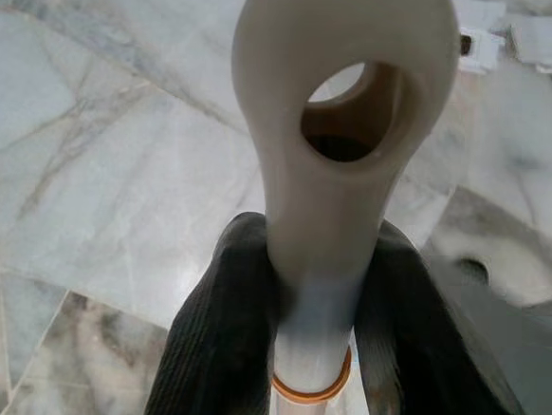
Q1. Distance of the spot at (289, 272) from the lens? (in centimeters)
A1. About 7.2 cm.

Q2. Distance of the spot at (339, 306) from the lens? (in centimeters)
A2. About 7.8 cm.

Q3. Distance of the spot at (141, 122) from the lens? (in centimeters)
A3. About 67.3 cm.

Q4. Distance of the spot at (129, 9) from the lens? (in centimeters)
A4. About 68.0 cm.

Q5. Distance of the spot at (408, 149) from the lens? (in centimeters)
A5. About 6.1 cm.

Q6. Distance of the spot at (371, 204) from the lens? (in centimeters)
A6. About 6.4 cm.

